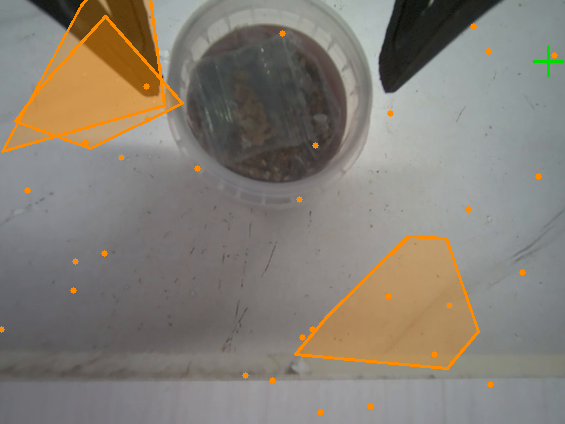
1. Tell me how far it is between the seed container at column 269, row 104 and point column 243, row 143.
Straight line: 0.017 m.
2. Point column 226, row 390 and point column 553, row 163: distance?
0.241 m or so.
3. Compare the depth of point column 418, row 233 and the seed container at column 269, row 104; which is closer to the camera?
Closer: the seed container at column 269, row 104
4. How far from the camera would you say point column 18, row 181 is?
0.121 m from the camera.
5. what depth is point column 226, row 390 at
0.066 m, roughly.
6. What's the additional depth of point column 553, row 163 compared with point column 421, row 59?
Depth difference is 0.091 m.
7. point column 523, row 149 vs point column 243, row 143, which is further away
Looks like point column 523, row 149.
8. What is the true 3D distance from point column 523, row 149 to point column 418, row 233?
~0.098 m
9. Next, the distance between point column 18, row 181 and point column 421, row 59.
I'd say 0.194 m.
